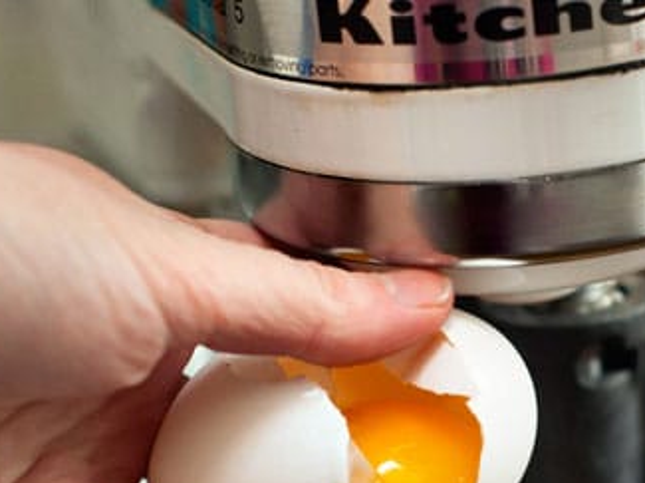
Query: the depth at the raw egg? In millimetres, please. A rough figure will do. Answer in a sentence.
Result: The depth is 487 millimetres.
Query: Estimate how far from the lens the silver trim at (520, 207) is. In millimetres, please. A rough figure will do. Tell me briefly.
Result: Looks like 472 millimetres.
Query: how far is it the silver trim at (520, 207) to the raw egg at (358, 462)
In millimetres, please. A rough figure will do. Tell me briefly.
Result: About 54 millimetres, straight-line.
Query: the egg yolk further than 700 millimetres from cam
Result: Nope.
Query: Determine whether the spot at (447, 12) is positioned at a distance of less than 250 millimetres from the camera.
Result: Nope.
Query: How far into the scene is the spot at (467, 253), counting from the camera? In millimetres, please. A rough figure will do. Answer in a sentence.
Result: I'd estimate 479 millimetres.
